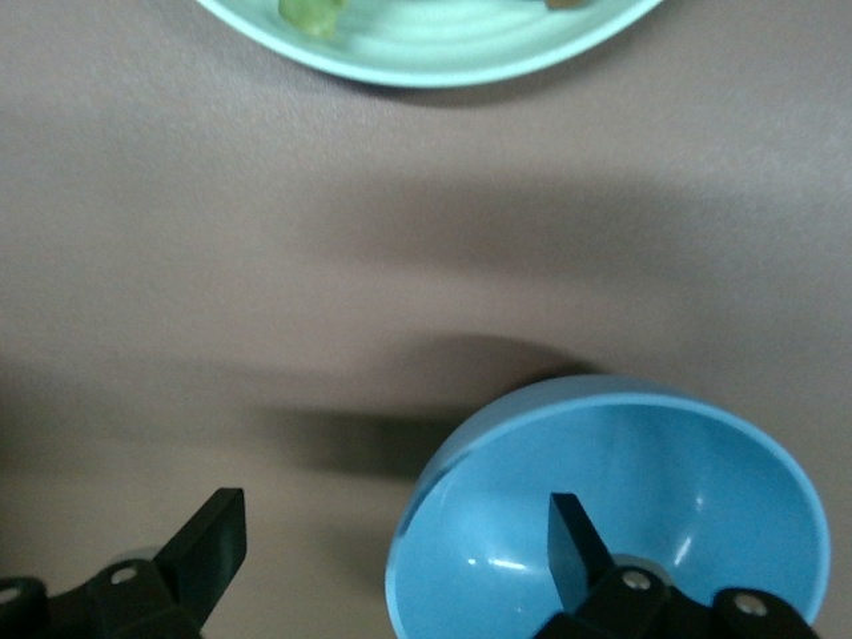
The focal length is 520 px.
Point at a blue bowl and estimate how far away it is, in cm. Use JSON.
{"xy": [684, 489], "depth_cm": 19.3}
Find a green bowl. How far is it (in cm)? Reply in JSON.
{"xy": [394, 43], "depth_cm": 15.2}
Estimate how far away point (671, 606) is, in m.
0.10
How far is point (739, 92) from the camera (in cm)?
16.6
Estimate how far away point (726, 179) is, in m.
0.17
